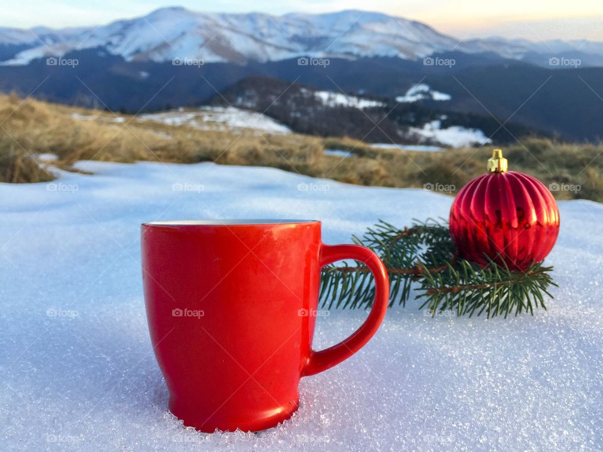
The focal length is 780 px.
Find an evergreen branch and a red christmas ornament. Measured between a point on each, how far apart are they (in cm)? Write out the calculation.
Evergreen branch: at (433, 275), depth ≈ 44.6 cm
Red christmas ornament: at (504, 218), depth ≈ 43.9 cm
Gap in the image plane ≈ 5.1 cm
Depth gap = 44.6 − 43.9 = 0.7 cm
Total distance = √(gap in the image plane² + depth gap²) = √(5.1² + 0.7²) = 5.1 cm
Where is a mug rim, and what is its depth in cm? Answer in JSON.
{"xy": [227, 222], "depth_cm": 39.6}
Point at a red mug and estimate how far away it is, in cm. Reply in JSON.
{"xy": [242, 316], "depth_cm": 33.4}
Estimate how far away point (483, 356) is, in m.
0.384
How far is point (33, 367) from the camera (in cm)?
36.9
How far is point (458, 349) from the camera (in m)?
0.392
